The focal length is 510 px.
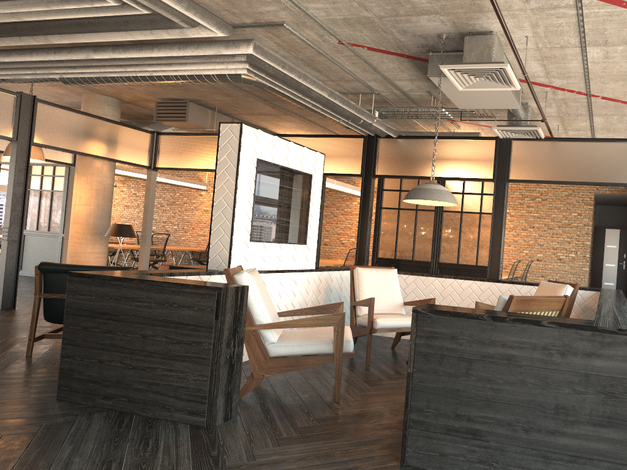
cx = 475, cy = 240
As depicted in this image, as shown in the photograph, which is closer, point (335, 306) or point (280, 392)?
point (280, 392)

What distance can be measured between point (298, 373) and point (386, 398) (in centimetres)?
101

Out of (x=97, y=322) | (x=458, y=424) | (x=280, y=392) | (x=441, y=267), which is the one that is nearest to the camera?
(x=458, y=424)

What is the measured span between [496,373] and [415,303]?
3.01 metres

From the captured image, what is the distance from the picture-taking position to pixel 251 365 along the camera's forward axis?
354 centimetres

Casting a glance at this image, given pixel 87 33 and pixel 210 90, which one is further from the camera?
pixel 210 90

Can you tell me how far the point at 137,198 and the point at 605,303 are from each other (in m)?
15.0

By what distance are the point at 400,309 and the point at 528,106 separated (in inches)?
119

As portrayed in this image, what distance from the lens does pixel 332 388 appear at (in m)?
3.96

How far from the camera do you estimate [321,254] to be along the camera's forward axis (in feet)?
42.3

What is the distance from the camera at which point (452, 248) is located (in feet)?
26.7

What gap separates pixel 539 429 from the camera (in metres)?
2.49

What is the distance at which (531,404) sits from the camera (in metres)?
2.51

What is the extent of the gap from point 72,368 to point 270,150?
7.73ft

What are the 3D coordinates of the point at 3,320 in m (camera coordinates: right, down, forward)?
(-5.27, 0.90, 5.69)

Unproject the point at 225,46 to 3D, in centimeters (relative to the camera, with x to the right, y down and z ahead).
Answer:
(-214, -165, 435)

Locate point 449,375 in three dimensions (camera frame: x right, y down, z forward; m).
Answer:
(-0.13, 0.70, 2.62)

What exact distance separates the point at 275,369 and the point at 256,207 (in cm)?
173

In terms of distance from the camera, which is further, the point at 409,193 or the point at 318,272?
the point at 318,272

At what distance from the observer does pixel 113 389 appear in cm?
316

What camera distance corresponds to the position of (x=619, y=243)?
13507 mm

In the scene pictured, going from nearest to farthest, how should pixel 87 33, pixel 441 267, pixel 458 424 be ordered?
pixel 458 424, pixel 87 33, pixel 441 267

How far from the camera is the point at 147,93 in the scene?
291 inches
